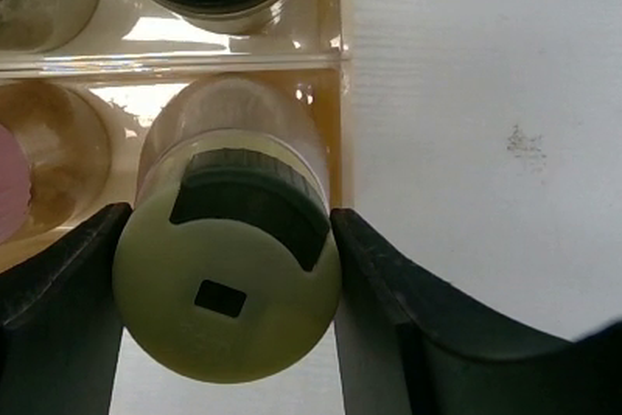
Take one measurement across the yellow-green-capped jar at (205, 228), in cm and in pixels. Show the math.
Actual size: about 4.0 cm
Endpoints: (126, 228), (330, 228)
Size in pixels = 330 - 126 = 204 px
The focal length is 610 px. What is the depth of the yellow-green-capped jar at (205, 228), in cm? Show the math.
Distance = focal length * actual size / size in pixels = 610 * 4.0 / 204 = 12.0 cm
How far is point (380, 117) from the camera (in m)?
0.268
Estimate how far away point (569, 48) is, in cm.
26.2
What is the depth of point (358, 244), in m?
0.113
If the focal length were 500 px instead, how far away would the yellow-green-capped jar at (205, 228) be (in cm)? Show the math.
Distance = focal length * actual size / size in pixels = 500 * 4.0 / 204 = 9.8 cm
